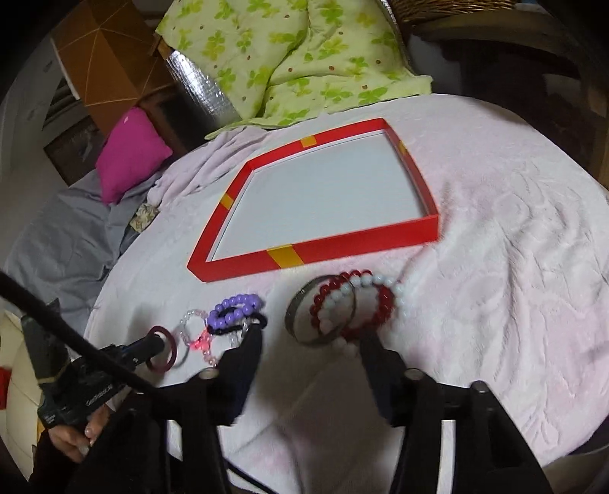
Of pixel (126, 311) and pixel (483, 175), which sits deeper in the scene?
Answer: That would be pixel (126, 311).
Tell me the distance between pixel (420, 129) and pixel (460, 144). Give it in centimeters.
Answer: Looks like 9.4 centimetres.
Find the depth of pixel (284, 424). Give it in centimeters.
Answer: 14.6 centimetres from the camera.
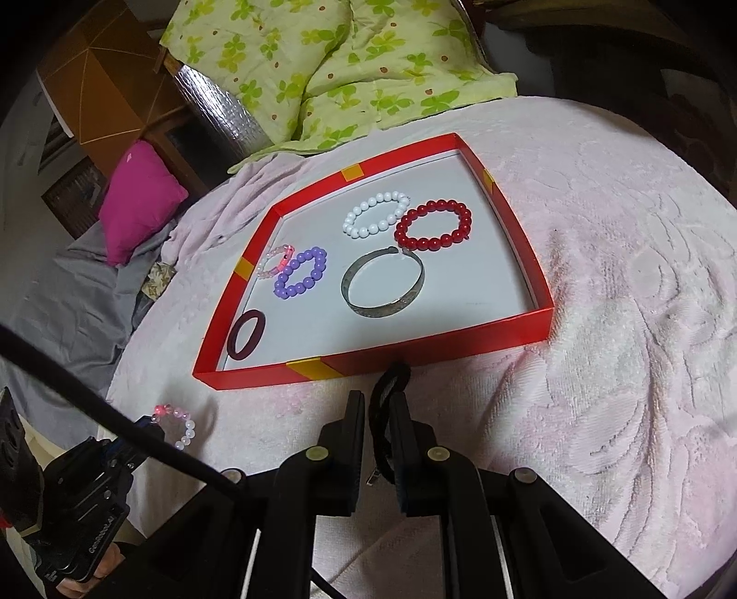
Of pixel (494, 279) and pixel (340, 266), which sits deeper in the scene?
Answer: That would be pixel (340, 266).
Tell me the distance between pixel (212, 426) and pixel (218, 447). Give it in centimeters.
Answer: Looks like 2.5 centimetres.
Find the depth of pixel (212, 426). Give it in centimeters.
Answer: 21.3 centimetres from the camera.
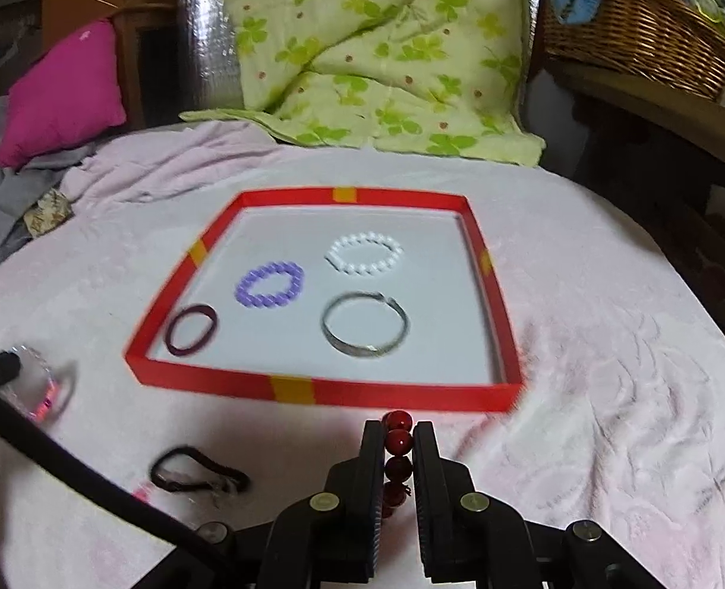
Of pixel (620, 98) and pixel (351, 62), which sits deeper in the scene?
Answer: That would be pixel (351, 62).
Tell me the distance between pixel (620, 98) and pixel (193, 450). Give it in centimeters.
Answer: Looks like 80.5 centimetres.
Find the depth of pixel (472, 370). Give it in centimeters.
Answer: 24.0 centimetres from the camera.
